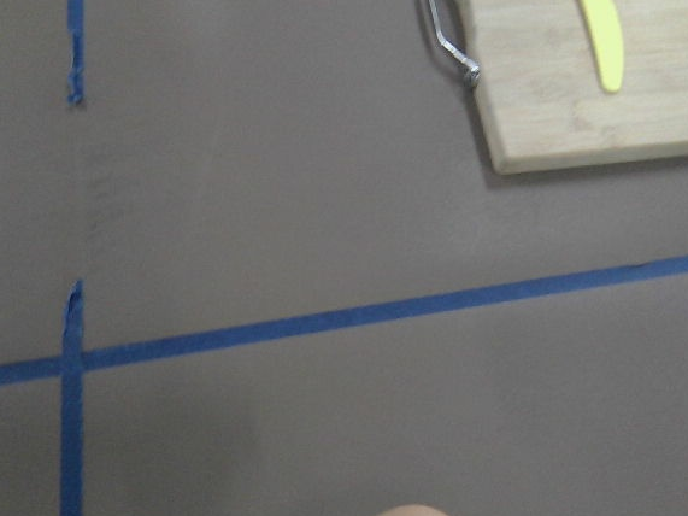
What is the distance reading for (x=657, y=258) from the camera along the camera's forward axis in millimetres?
317

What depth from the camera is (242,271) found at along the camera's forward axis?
29.7 cm

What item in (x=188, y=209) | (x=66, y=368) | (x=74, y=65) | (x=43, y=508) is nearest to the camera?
(x=43, y=508)

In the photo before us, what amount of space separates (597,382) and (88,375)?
0.255m

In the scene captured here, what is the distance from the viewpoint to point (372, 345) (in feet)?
0.941

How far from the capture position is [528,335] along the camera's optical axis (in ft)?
0.966

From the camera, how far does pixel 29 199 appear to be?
0.304 m

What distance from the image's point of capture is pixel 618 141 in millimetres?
325

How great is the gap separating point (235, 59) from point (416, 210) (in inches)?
5.75

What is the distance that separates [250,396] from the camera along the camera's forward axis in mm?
274

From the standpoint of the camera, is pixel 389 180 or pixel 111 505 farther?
pixel 389 180

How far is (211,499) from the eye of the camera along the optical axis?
0.256m

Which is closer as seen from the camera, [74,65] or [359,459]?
[359,459]

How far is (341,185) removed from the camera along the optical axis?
12.61 inches

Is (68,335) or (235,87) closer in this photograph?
(68,335)

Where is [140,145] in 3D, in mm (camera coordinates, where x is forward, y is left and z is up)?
(321, 115, 64)

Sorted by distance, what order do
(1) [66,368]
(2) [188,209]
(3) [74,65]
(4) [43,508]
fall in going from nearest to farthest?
(4) [43,508] < (1) [66,368] < (2) [188,209] < (3) [74,65]

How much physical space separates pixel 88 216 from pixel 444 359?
0.203 m

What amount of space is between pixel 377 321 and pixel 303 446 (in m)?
0.072

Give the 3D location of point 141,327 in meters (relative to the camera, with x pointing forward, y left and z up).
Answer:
(0.283, 0.101, -0.035)

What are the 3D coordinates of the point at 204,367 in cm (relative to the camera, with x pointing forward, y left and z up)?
(27.7, 6.9, -5.4)

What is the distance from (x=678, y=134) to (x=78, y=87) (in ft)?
1.167

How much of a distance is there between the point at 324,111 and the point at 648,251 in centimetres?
20.6
